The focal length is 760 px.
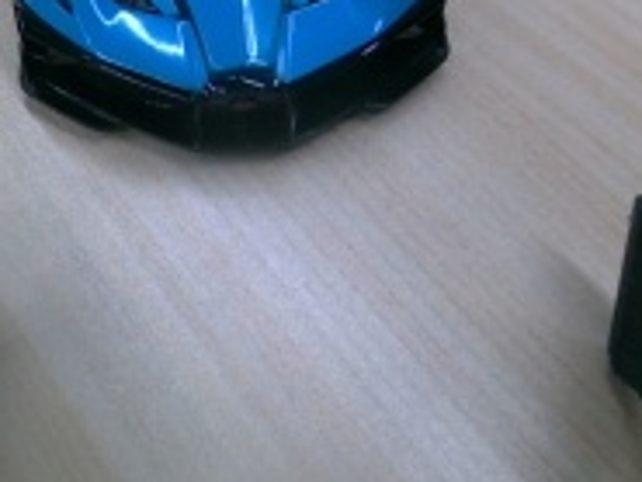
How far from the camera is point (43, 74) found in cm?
11.0

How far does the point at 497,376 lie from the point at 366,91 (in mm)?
45

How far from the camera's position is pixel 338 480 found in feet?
0.327

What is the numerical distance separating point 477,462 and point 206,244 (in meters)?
0.047

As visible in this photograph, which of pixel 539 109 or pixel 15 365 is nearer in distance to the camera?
pixel 15 365

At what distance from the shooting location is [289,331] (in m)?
0.107

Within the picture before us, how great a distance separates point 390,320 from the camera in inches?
4.31

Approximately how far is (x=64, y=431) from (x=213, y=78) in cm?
5.2

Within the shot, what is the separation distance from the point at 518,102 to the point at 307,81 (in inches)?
1.56

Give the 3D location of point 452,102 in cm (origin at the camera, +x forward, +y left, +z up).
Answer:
(12.6, -2.1, 2.3)

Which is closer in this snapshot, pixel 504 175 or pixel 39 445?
pixel 39 445

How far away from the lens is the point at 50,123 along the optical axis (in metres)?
0.117

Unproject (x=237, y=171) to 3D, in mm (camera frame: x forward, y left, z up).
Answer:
(117, 13, 11)

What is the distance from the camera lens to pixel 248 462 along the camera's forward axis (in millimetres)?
99

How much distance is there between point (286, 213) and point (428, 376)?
3.1 centimetres

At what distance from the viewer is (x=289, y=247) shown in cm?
11.2

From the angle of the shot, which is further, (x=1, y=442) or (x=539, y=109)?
(x=539, y=109)

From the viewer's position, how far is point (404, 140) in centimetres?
12.2

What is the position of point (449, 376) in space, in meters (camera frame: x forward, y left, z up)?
(0.107, -0.017, -0.018)

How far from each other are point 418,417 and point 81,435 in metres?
0.045

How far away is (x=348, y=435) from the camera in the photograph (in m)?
0.102
